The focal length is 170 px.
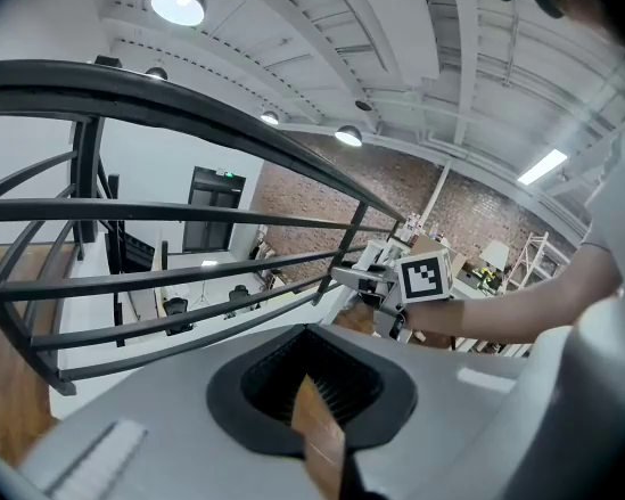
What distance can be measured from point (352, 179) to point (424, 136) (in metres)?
3.453

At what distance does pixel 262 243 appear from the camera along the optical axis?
19.519 ft

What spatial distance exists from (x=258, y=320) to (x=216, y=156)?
580.3 cm

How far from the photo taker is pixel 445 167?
281.2 cm

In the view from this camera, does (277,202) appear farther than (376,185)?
Yes

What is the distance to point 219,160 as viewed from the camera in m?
4.740

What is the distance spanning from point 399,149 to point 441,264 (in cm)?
433.4

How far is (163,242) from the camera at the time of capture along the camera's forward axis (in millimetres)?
3722

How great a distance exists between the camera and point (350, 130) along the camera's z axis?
262.0 centimetres

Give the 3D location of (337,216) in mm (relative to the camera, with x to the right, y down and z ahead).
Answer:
(676, -885, 4540)

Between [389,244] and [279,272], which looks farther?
[279,272]

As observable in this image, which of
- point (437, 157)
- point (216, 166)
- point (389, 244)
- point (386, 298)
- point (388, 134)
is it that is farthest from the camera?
point (216, 166)

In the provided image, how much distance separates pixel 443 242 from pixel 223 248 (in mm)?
7538

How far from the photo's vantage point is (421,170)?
322.2 cm

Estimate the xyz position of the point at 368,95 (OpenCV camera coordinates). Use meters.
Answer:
(1.156, -3.051, 2.614)

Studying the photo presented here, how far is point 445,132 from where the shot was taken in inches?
101.67

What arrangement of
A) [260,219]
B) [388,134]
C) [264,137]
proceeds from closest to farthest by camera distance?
[264,137]
[260,219]
[388,134]

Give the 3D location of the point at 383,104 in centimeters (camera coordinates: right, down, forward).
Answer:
(150.7, -298.6, 276.1)

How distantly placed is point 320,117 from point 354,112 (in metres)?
1.357

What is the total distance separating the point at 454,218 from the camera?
2.948 meters

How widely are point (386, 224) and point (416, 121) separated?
7.603 ft

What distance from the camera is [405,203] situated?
3513mm

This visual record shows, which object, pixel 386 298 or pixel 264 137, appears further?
pixel 264 137
